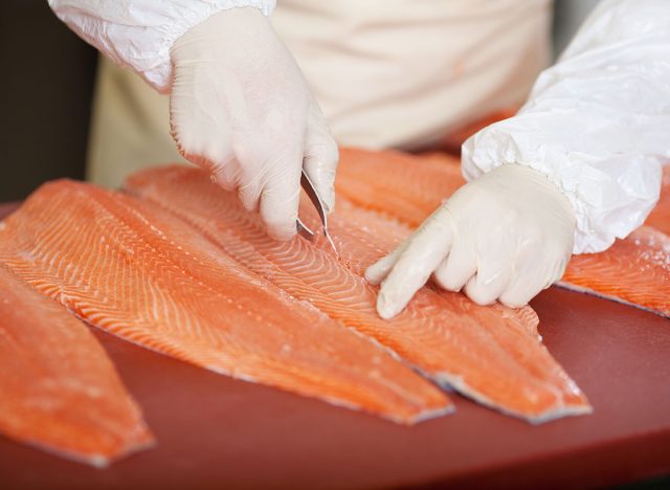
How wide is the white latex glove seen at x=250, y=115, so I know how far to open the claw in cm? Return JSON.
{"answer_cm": 10.1}
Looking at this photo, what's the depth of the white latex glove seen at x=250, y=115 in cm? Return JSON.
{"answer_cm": 90.3}
